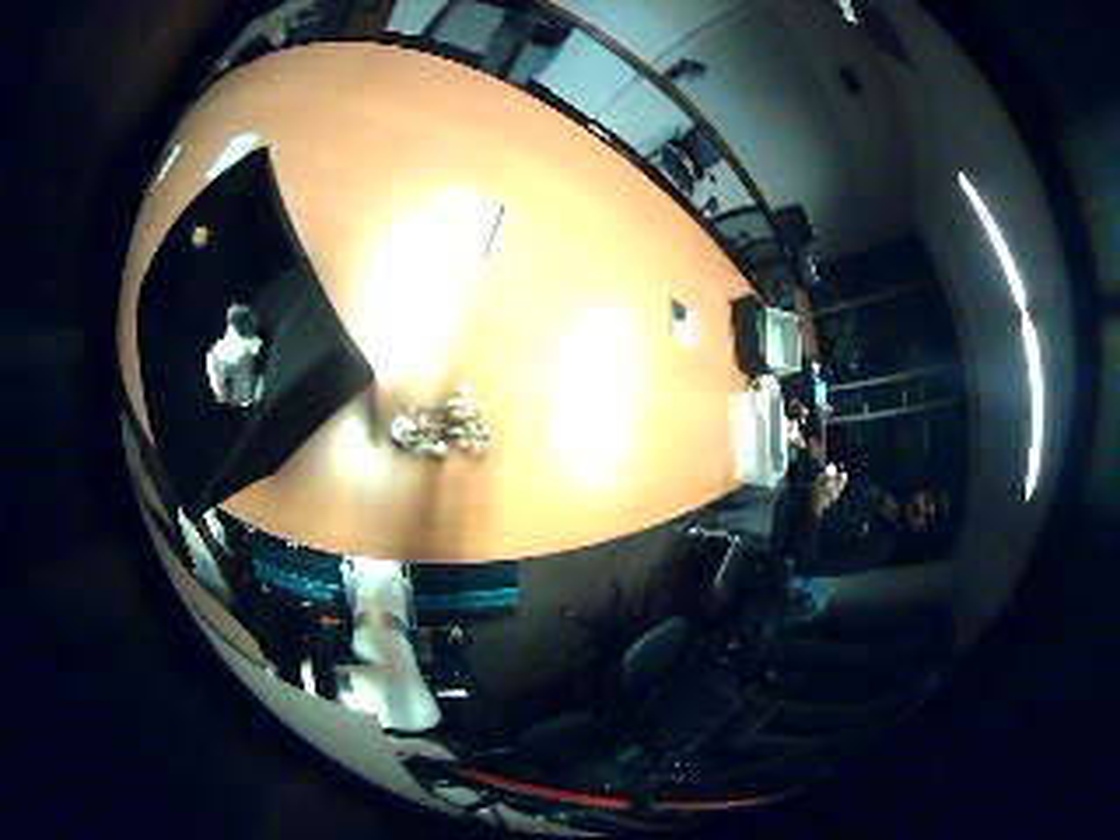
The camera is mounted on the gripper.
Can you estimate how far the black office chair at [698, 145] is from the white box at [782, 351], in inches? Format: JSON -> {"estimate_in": 81}
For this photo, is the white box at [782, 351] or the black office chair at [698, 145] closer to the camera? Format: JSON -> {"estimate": "white box"}
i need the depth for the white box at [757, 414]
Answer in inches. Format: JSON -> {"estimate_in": 39}
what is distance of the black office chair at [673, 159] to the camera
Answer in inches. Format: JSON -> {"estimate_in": 79}
